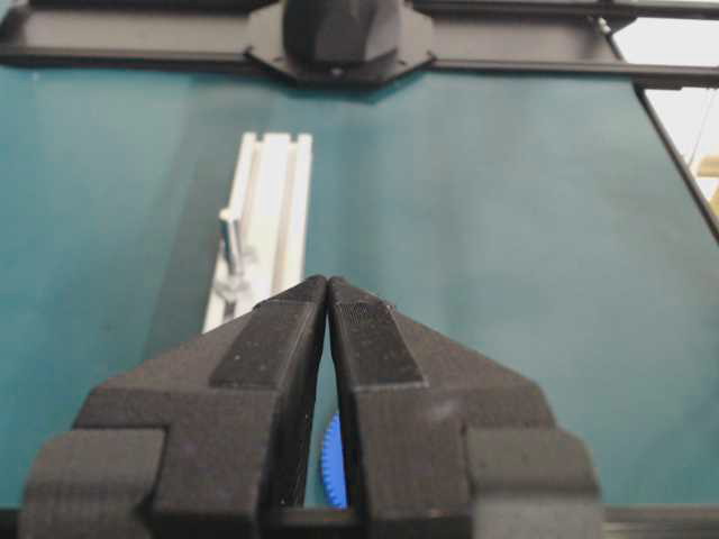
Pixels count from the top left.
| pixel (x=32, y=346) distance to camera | 48.6 cm |
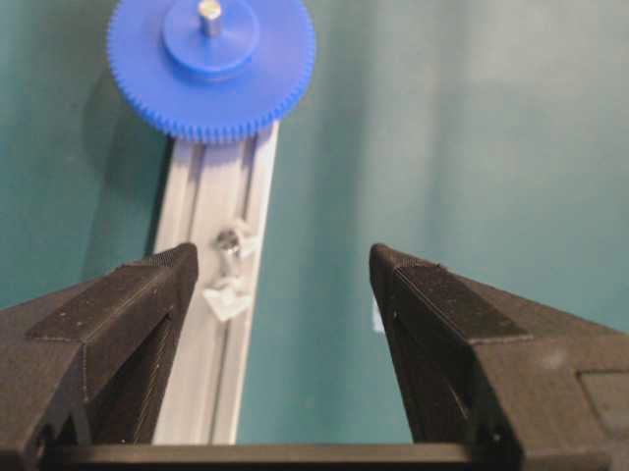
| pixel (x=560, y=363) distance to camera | 9.1 cm |
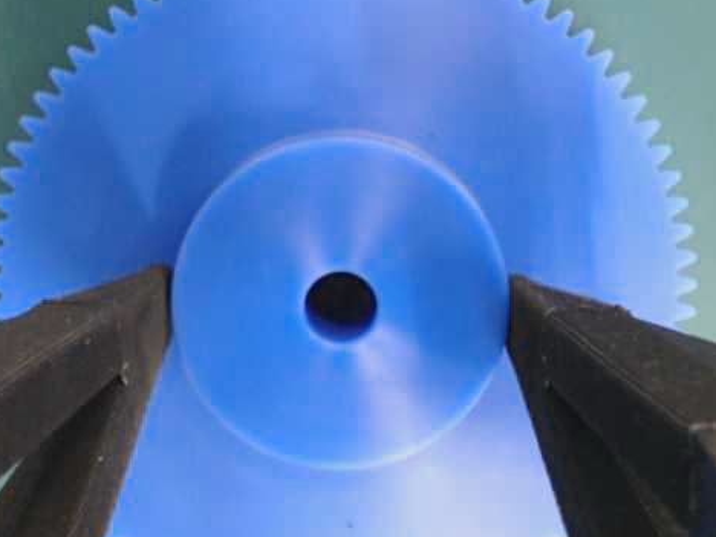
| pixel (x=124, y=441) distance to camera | 14.4 cm |
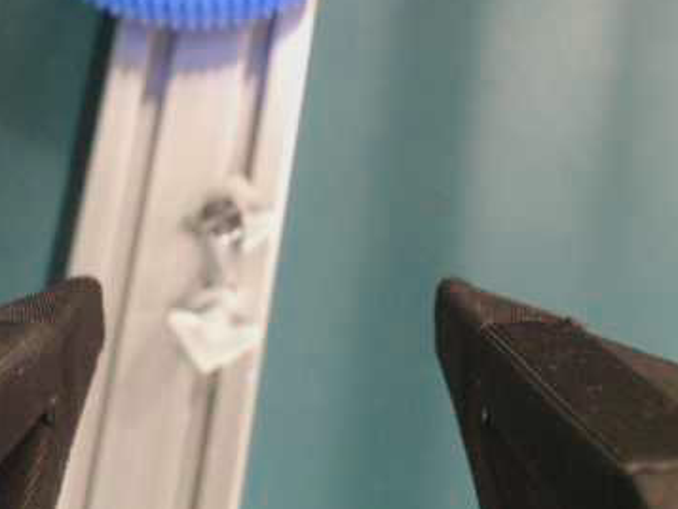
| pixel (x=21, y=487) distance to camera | 13.5 cm |
